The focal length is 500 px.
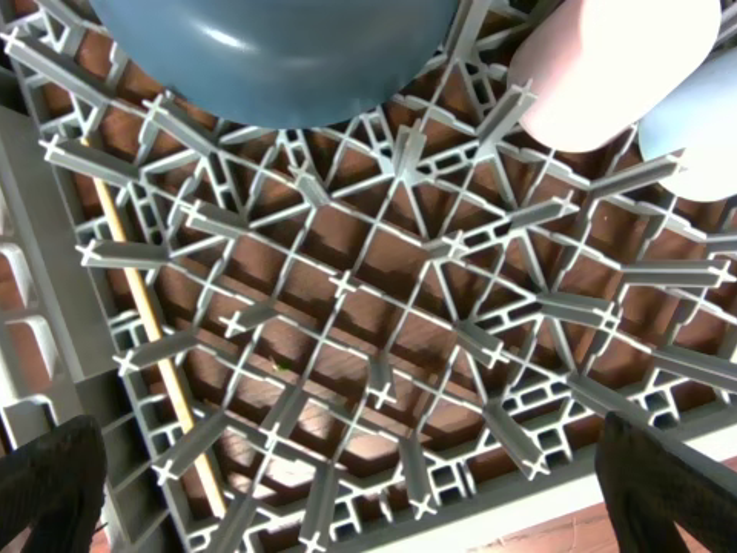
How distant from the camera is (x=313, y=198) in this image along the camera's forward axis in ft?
0.98

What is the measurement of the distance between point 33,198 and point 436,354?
9.99 inches

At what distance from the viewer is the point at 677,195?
290 millimetres

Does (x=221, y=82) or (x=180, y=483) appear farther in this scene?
(x=180, y=483)

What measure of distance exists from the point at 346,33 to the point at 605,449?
0.648 ft

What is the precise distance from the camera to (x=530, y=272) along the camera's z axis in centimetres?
30.2

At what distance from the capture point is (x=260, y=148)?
1.009 feet

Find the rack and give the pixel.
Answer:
(330,292)

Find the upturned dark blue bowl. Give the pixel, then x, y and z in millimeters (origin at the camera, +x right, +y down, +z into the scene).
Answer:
[275, 54], at (-41, -98, 219)

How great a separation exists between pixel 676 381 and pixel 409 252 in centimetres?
17.6

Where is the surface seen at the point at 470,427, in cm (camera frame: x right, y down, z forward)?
(6.4, 9.4, 31.3)

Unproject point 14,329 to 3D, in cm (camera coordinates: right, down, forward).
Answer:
(-19.8, 3.0, 27.1)

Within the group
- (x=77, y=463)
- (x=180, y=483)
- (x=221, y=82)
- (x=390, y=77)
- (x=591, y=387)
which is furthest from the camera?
(x=180, y=483)

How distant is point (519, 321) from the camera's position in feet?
0.99

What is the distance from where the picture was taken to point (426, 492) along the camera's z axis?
243 mm

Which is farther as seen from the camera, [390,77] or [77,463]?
[390,77]

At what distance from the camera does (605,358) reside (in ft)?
1.02

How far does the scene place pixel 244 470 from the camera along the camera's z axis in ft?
1.05

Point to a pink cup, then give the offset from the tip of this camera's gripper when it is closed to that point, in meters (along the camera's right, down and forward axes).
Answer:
(613, 63), offset (0.106, -0.124, 0.116)

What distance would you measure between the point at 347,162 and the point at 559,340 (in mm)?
167
